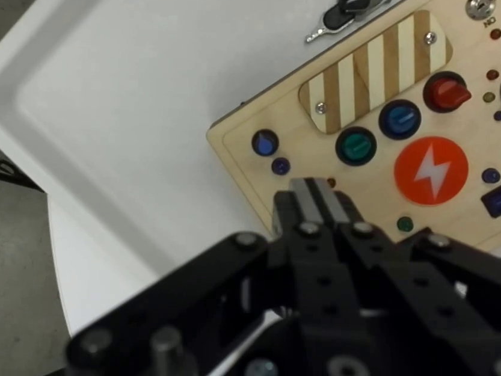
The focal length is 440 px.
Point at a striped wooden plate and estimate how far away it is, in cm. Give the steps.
Pixel: (395, 61)
Edge pixels: (308, 114), (442, 30)
Apparent size = √((442 − 308)² + (114 − 30)²) = 158 px
True size ≈ 8.1 cm
Distance = focal length × true size / apparent size = 440 × 8.1 / 158 = 22.6 cm
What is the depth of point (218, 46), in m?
0.28
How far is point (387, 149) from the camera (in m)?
0.25
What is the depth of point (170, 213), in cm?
30.5
